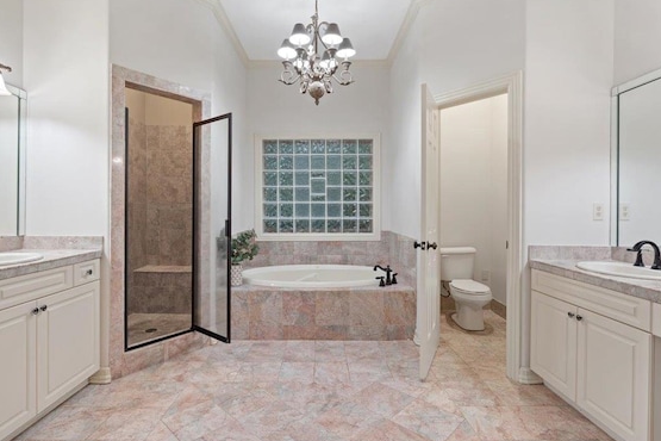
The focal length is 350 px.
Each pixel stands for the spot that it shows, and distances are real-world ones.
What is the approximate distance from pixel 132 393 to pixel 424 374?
1.91m

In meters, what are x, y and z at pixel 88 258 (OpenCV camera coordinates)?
(-1.56, 0.24, 2.20)

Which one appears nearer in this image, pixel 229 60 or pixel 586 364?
pixel 586 364

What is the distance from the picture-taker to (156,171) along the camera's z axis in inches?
156

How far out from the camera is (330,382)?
2.40 metres

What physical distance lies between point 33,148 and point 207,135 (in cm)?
118

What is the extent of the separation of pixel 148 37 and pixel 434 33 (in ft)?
7.37

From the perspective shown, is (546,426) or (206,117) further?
(206,117)

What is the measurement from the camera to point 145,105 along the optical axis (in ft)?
13.2

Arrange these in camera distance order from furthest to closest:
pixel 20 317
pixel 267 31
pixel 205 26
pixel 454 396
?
pixel 267 31 → pixel 205 26 → pixel 454 396 → pixel 20 317

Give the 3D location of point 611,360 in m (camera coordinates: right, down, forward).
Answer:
(1.37, 0.68, 1.75)

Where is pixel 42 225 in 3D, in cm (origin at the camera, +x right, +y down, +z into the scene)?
(-198, 3, 233)

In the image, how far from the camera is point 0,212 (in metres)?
2.18

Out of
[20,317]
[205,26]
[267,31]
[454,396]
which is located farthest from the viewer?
[267,31]

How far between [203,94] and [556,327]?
3086 millimetres

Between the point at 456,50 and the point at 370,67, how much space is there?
1.72 metres

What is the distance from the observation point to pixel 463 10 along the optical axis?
2.63m

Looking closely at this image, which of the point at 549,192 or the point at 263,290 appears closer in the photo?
the point at 549,192

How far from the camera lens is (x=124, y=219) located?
8.03 feet

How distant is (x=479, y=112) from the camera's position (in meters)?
4.09

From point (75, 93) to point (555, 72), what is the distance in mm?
3266

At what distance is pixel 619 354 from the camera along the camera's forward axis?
67.2 inches

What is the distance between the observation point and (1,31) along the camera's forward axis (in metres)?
2.13
